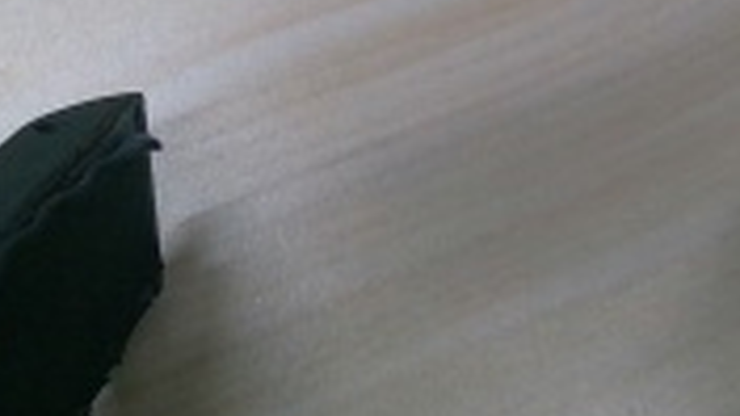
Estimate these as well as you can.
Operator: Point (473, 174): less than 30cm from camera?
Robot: yes
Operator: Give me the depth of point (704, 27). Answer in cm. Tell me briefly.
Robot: Estimated at 11.7cm.
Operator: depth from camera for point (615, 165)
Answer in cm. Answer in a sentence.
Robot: I'd estimate 11.1cm.
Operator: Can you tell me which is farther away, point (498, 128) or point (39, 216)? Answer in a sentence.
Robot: Point (498, 128) is deeper.
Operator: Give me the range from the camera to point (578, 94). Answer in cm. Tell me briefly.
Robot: Looks like 11.4cm.
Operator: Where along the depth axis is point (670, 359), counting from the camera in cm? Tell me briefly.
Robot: 10.3cm or so.
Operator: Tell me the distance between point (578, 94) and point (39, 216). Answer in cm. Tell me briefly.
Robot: Around 6.8cm, point to point.
